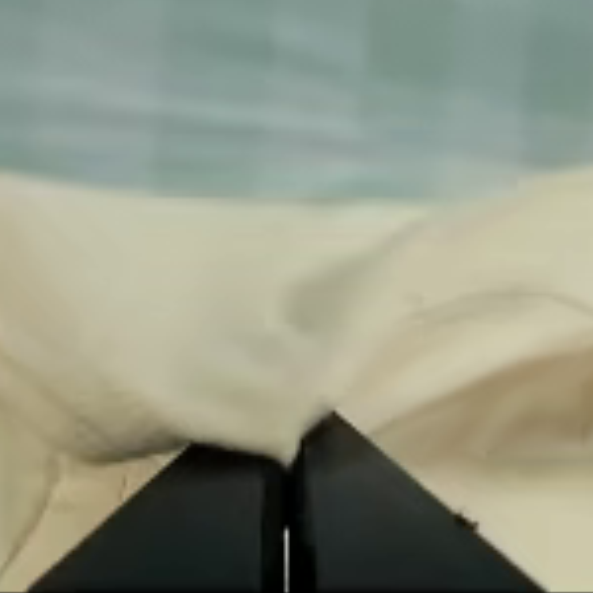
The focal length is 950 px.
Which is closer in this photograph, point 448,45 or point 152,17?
point 152,17

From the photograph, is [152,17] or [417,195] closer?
[152,17]

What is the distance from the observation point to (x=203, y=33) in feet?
0.996

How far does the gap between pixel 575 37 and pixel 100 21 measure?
203mm

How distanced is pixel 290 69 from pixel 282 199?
0.044m

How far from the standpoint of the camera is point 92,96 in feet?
0.944

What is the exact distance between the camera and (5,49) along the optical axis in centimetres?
27.2

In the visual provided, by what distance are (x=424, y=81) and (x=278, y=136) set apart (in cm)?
6.6

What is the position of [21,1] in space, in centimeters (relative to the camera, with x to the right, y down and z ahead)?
(-7.9, -8.5, 27.3)

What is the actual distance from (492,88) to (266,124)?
0.335ft

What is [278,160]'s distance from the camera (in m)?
0.325

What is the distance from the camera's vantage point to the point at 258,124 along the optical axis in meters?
0.318

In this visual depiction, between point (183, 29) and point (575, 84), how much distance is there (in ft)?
0.581

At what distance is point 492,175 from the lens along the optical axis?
375mm

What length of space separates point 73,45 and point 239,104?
0.058 metres

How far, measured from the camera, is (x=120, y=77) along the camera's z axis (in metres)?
0.291

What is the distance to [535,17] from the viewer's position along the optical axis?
375mm

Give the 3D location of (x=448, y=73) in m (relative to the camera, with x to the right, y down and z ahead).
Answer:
(0.057, -0.084, 0.357)

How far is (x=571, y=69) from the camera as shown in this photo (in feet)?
1.277

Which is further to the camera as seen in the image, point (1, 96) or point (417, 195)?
point (417, 195)

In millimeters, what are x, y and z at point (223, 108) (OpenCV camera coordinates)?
(-24, -62, 311)
